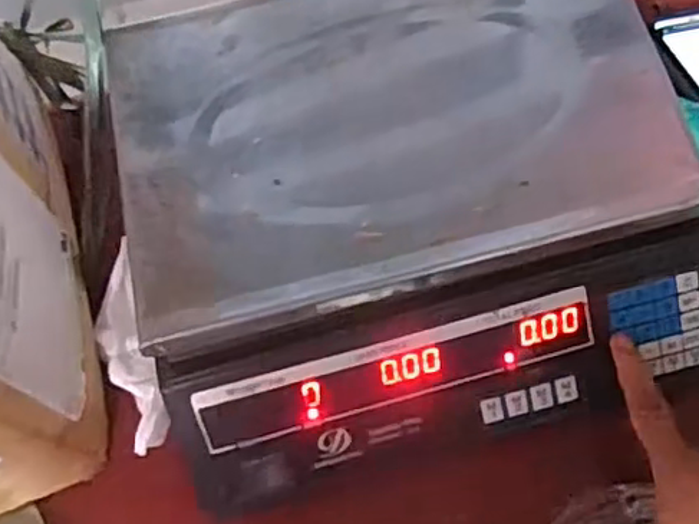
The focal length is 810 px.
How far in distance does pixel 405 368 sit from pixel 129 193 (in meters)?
0.194

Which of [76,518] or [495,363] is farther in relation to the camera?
[76,518]

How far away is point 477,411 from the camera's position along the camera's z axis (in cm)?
49.1

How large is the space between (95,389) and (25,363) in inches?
3.39

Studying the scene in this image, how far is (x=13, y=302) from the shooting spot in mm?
458

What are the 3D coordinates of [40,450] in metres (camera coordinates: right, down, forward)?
(-0.182, 0.113, 0.502)

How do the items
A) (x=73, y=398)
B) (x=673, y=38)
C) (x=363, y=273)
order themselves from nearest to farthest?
1. (x=363, y=273)
2. (x=73, y=398)
3. (x=673, y=38)

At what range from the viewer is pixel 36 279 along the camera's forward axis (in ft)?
1.603

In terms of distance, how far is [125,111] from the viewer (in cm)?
53.4

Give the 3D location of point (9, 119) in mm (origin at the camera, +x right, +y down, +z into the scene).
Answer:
(-208, -88, 521)

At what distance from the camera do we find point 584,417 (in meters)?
0.489

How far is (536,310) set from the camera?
0.471 metres

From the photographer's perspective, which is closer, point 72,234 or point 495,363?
point 495,363

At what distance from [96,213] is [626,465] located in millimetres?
397

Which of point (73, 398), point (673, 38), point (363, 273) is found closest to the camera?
point (363, 273)

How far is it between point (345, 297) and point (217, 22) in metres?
0.221

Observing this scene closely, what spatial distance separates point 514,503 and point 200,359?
0.677ft

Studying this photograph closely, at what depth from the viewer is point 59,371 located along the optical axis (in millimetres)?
500

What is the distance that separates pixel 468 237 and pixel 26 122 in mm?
307

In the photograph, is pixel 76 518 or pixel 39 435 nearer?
pixel 39 435

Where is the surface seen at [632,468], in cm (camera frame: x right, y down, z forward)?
(17.3, 12.7, 47.9)

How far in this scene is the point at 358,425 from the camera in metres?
0.491

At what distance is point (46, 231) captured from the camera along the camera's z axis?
52.3 centimetres
